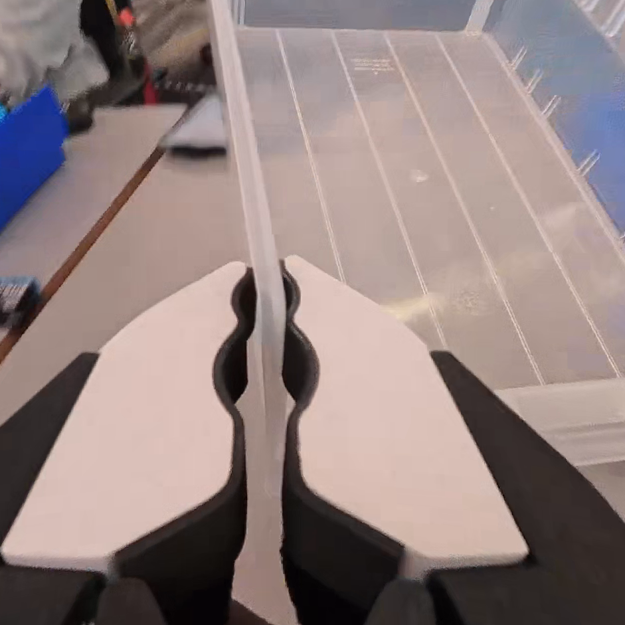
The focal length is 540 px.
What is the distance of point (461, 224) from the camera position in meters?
0.258

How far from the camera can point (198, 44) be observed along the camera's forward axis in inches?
139.25

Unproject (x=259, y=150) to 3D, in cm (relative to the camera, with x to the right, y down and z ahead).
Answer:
(-2.8, -8.1, 26.4)

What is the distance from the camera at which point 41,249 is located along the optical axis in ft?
1.820

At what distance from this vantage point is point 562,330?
0.767 ft

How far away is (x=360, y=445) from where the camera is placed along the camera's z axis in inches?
3.07

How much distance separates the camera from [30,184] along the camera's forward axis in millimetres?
639

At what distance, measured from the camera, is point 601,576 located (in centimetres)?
6.4

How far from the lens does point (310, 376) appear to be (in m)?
0.092

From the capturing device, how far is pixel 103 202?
0.625 m

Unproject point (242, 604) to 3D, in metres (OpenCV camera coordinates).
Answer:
(-0.038, 0.150, 0.277)
